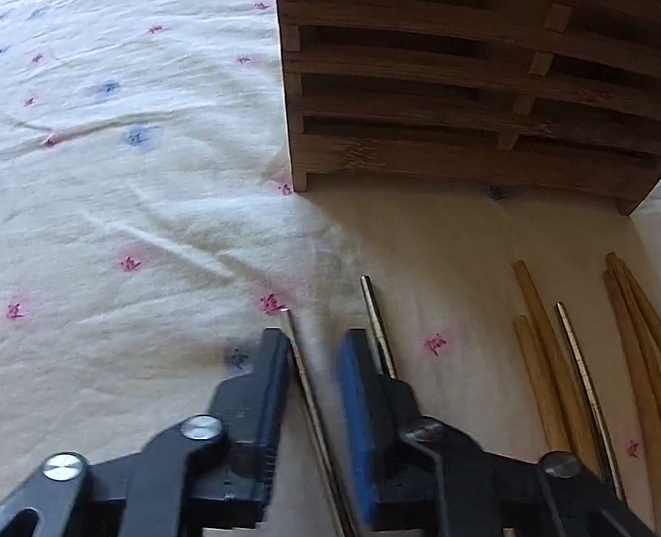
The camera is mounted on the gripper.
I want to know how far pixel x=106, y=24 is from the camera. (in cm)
20.9

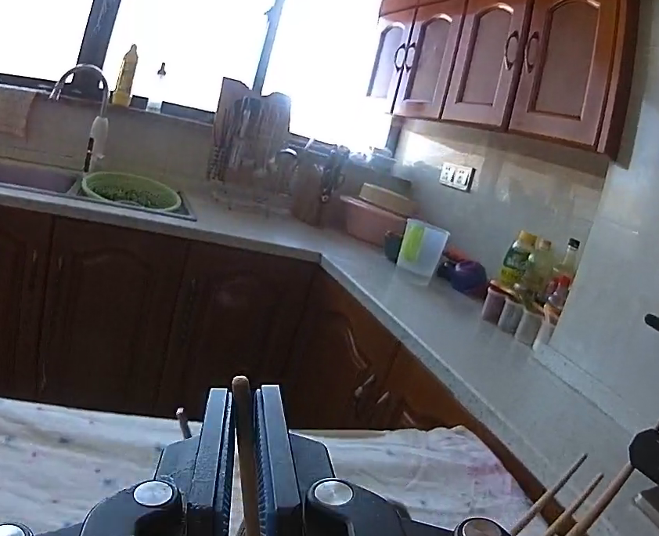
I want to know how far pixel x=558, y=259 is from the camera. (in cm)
123.8

